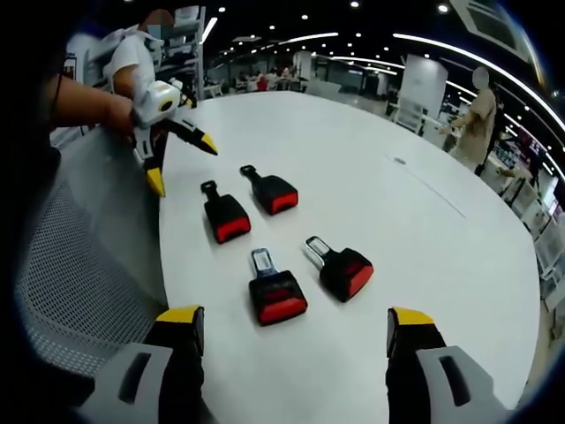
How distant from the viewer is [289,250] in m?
0.240

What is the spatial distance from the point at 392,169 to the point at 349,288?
1.298ft

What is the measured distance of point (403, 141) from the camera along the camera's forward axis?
65.8 centimetres

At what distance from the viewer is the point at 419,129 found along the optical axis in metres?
2.313

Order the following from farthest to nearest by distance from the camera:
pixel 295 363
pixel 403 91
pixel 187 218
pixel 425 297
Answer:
pixel 403 91 > pixel 187 218 > pixel 425 297 > pixel 295 363

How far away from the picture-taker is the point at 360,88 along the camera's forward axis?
170.84 inches

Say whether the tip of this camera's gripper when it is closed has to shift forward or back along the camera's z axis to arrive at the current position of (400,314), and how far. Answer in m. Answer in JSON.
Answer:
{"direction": "back", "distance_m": 0.038}

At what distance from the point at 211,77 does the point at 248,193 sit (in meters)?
6.005

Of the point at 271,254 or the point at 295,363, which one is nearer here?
the point at 295,363

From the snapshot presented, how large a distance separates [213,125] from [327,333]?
745mm

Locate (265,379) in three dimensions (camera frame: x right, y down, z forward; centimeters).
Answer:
(-2.1, 15.2, 12.8)

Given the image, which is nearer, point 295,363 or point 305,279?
point 295,363

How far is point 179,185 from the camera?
33.5 centimetres

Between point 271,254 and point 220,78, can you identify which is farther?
point 220,78

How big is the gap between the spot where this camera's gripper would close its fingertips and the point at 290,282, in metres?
0.053

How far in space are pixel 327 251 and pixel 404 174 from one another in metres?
0.368

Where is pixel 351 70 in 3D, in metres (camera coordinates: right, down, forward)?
(1.917, -4.447, 4.067)

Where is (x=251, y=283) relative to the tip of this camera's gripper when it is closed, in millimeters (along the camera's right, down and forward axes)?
(-41, 5, 56)

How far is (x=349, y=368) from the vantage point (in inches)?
5.33

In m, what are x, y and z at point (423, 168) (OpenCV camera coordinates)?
(0.442, -0.164, 0.479)

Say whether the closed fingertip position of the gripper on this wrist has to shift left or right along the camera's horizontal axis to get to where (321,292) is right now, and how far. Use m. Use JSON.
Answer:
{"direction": "right", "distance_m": 0.035}

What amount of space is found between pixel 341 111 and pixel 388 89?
195.75 inches

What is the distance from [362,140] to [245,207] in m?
0.501

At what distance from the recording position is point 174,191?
321 millimetres

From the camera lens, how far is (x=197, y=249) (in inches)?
9.11

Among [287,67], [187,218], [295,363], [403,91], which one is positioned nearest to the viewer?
[295,363]

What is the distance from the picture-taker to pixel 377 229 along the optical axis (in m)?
0.275
